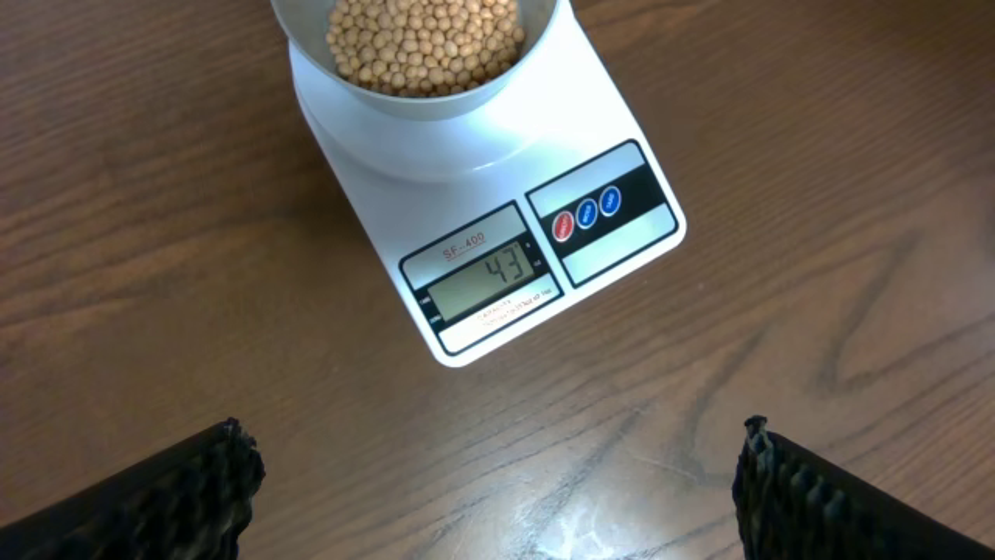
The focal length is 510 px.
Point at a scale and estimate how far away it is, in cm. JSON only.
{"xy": [513, 201], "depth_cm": 25.9}
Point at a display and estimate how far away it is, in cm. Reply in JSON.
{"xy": [499, 271], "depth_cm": 25.7}
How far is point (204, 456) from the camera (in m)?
0.081
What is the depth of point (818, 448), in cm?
27.8
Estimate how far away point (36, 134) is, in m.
0.263
